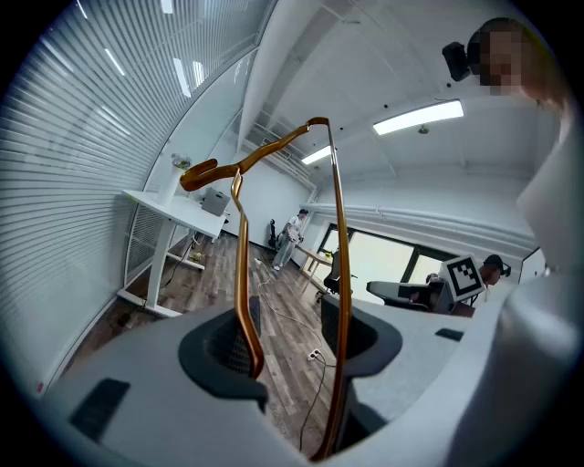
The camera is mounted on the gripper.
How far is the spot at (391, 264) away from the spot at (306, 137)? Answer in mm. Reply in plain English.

From the spot at (391, 264) to the spot at (306, 137) it is 3720 millimetres.

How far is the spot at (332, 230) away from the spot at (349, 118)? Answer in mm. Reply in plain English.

From the spot at (332, 230) to the spot at (349, 118) it is 3149 millimetres.

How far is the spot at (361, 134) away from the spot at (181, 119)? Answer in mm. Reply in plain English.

From the spot at (361, 134) to the spot at (181, 119) it is 2801 millimetres.

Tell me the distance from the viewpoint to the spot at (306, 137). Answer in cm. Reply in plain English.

The spot at (306, 137) appears at a camera distance of 328.1 centimetres.

